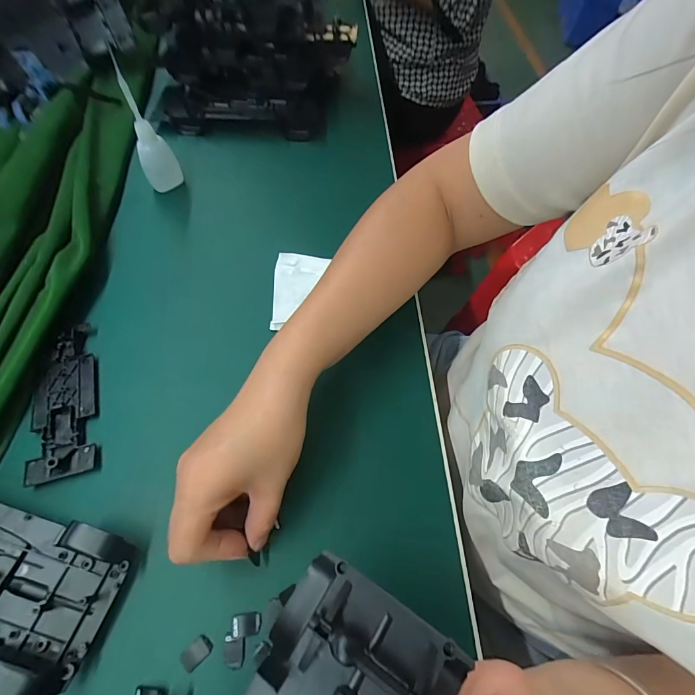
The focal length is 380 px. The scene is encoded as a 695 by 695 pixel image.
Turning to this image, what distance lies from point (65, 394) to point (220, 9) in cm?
43.6

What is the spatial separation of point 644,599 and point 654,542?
0.023 m

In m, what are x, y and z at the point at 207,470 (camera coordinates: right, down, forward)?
(-0.073, 0.064, 0.196)

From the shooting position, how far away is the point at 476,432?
25.4 cm

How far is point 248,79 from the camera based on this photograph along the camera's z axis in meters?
0.461

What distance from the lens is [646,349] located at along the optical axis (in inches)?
6.53

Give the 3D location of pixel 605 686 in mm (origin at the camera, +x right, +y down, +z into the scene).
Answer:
(125, 164, 182)

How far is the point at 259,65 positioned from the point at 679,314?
48.2 cm

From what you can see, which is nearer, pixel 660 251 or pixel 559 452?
pixel 660 251

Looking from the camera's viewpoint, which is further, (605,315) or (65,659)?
(65,659)

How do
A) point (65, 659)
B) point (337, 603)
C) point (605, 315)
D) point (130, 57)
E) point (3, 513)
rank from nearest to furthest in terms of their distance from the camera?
1. point (337, 603)
2. point (605, 315)
3. point (65, 659)
4. point (3, 513)
5. point (130, 57)

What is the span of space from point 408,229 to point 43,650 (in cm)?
33.1

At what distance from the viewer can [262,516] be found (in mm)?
221

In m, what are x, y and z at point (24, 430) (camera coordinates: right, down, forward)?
(-0.231, 0.060, 0.269)

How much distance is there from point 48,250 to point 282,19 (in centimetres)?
33.6

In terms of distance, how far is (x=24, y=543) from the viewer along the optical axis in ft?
0.738

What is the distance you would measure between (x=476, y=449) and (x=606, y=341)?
0.106 meters

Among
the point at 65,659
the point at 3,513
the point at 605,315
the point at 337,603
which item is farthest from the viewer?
the point at 3,513

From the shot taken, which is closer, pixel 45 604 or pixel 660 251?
pixel 660 251

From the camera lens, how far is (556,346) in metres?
0.193

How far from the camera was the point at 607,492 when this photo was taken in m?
0.169

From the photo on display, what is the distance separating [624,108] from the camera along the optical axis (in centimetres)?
18.5

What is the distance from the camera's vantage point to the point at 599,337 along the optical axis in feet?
0.592
